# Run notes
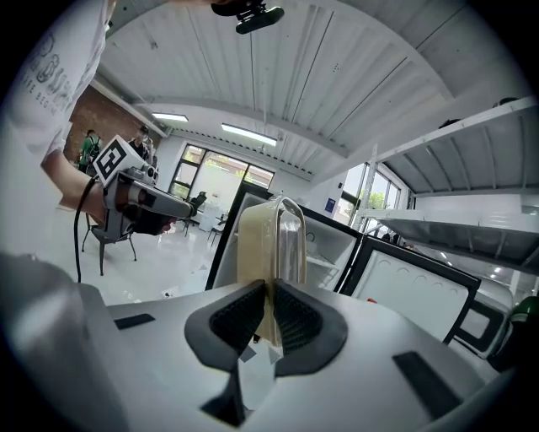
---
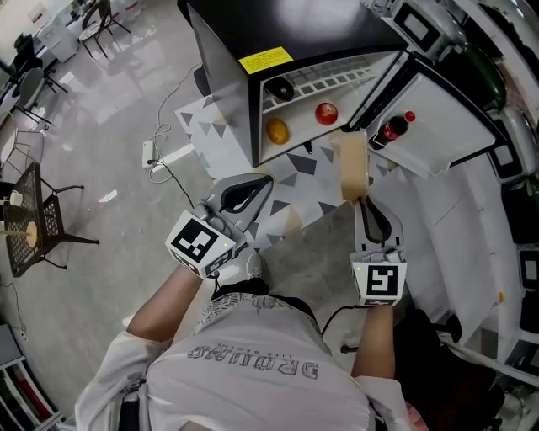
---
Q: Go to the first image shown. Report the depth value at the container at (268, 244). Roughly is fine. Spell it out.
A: eleven centimetres
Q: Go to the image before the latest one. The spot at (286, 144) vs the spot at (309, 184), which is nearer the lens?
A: the spot at (286, 144)
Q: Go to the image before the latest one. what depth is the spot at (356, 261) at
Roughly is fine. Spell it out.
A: thirty-three centimetres
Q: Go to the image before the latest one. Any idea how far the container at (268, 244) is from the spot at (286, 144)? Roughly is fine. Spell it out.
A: three hundred twenty-five centimetres
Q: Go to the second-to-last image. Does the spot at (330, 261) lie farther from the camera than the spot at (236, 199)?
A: yes
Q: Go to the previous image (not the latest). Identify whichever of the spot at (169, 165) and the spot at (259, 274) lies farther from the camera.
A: the spot at (169, 165)
